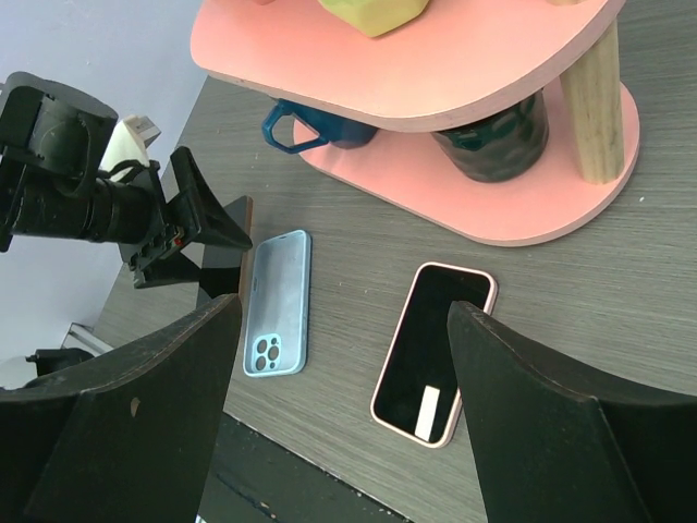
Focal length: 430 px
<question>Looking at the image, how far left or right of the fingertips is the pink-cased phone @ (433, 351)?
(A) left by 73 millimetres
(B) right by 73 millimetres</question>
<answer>(B) right by 73 millimetres</answer>
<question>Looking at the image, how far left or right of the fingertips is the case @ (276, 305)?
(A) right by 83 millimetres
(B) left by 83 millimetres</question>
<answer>(B) left by 83 millimetres</answer>
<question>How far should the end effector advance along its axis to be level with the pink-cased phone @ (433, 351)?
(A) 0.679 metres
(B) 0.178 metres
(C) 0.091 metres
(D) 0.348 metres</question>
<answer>(C) 0.091 metres</answer>
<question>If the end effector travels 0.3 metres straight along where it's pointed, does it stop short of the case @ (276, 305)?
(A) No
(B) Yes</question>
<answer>(A) No</answer>
